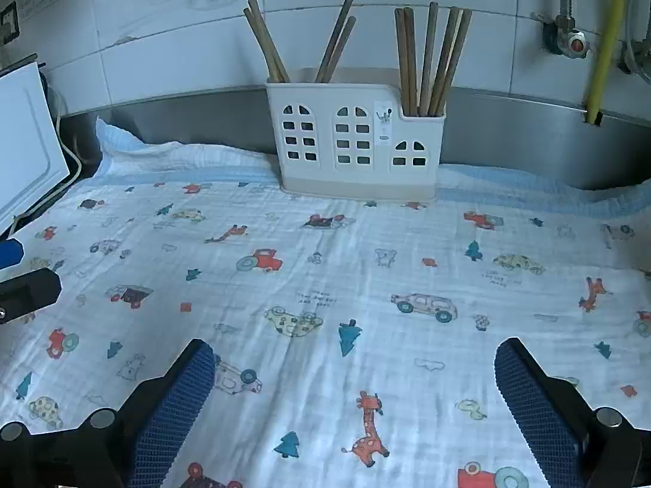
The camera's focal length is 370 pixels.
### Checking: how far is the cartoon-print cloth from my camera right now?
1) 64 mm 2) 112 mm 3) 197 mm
3) 197 mm

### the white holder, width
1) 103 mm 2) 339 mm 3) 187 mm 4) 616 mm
3) 187 mm

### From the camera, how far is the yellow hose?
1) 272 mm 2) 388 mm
2) 388 mm

